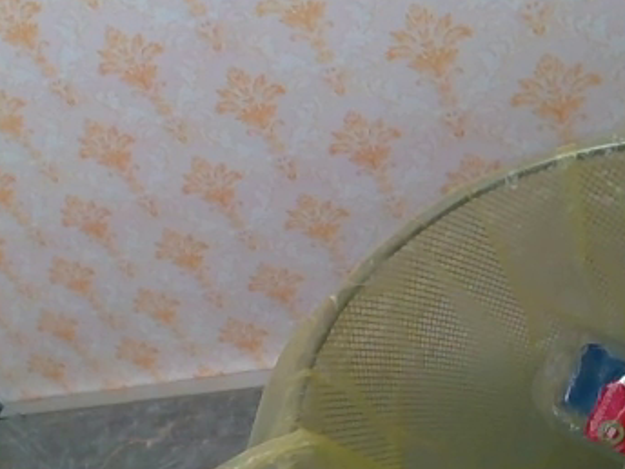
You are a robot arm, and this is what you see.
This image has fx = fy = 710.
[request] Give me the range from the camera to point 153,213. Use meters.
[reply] 0.650 m
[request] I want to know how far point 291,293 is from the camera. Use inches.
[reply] 27.0 in
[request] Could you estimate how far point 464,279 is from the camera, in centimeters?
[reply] 36.1 cm
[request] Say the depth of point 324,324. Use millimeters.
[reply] 325 mm
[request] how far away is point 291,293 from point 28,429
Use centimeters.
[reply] 40.4 cm
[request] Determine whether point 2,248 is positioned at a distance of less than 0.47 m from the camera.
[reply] no
